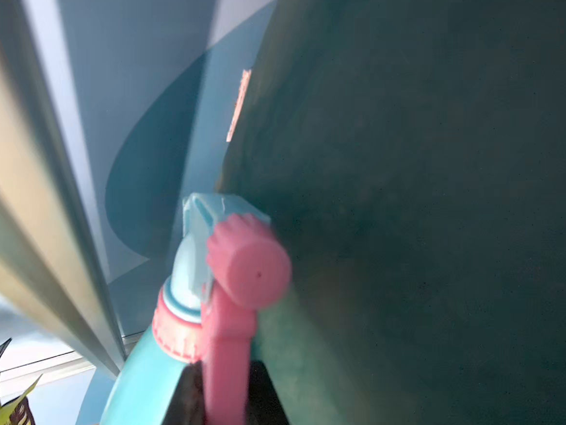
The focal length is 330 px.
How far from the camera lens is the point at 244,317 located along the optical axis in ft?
0.22

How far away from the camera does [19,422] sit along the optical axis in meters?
0.29

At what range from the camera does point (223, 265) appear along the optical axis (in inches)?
2.47

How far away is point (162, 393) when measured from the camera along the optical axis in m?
0.11

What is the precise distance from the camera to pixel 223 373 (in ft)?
0.22

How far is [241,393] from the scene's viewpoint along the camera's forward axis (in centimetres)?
6.8
